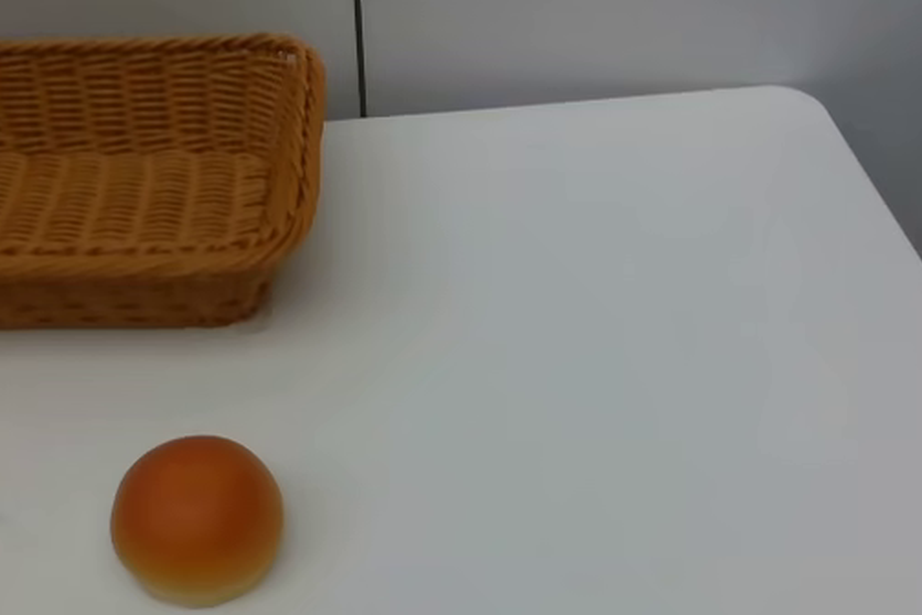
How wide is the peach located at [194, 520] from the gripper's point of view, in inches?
~2.6 inches
